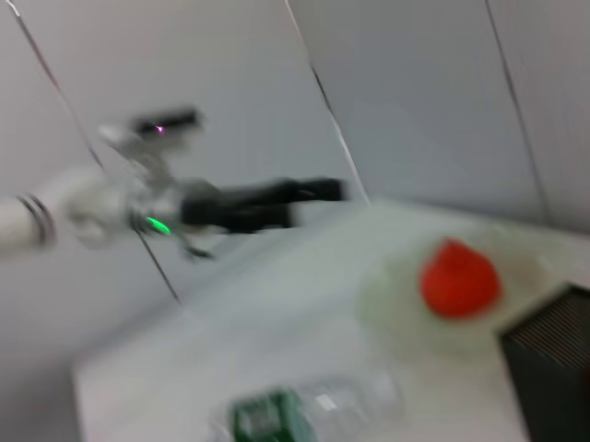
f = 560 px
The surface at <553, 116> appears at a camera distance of 0.65m.
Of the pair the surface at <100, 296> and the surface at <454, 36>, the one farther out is the surface at <100, 296>.
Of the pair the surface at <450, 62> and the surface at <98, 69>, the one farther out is the surface at <98, 69>.
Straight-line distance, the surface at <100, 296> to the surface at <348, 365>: 0.53m.
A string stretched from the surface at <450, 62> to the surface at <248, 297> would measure 0.43m.
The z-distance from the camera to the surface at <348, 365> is 0.58m.
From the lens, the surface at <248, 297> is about 0.82m away.
